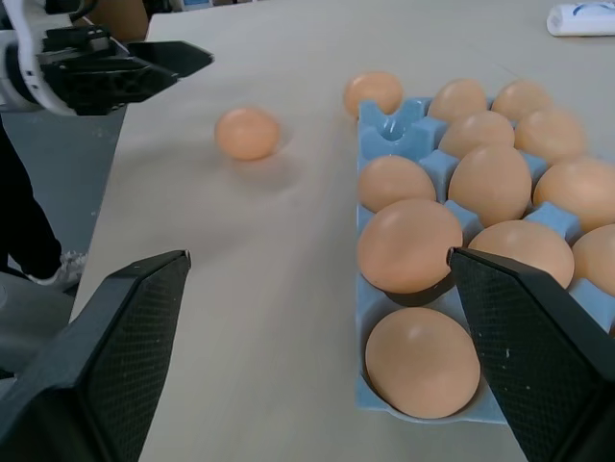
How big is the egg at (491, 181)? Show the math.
True size ~ 4.3 cm
Endpoints: (462, 158), (526, 208)
Size in the image = sqrt((526 - 462)**2 + (208 - 158)**2) = 81 px
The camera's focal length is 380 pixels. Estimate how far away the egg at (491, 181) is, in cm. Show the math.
Distance = focal length * true size / size in the image = 380 * 4.3 / 81 = 20.2 cm
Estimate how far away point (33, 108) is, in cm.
27.9
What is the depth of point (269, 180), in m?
0.288
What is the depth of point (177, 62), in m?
0.300
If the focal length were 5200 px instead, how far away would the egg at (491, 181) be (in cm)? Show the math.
Distance = focal length * true size / size in the image = 5200 * 4.3 / 81 = 276.0 cm
